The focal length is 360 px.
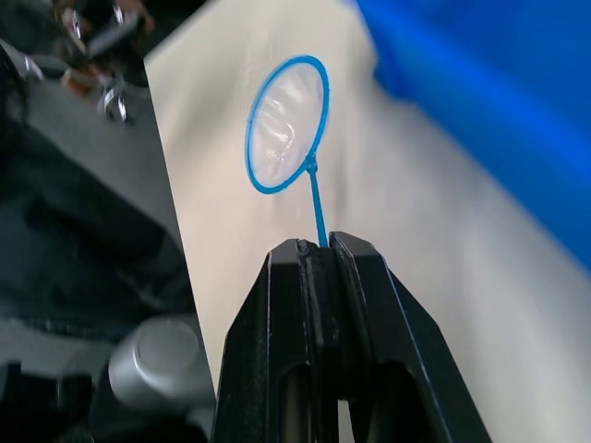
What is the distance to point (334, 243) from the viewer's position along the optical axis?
84 mm

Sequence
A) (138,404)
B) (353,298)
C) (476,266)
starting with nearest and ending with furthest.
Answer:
(353,298), (476,266), (138,404)

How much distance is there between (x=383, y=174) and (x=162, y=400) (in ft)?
1.024

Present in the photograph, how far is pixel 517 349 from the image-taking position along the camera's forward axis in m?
0.157

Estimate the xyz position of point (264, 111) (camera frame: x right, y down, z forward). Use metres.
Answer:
(-0.017, -0.057, 0.192)

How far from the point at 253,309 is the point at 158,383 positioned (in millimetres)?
357

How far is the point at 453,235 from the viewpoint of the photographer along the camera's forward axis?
0.192 m

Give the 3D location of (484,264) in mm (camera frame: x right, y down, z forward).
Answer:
(94, 23, 179)

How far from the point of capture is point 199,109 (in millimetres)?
398

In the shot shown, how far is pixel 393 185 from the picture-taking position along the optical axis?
22.2cm

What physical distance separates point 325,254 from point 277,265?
12mm

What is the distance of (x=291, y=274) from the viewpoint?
7.2 cm

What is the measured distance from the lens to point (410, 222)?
0.207 metres

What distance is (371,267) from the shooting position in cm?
6.9

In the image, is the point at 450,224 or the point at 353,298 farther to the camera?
the point at 450,224

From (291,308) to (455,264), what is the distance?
0.147 meters

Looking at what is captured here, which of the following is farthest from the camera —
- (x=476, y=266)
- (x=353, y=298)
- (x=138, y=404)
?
(x=138, y=404)

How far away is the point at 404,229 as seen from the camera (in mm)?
207

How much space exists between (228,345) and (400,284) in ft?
0.107

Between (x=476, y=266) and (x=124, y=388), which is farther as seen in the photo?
(x=124, y=388)

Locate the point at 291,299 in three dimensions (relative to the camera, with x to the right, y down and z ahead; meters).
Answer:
(-0.001, 0.015, 0.066)

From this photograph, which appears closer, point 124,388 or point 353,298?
point 353,298

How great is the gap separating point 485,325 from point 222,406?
151mm
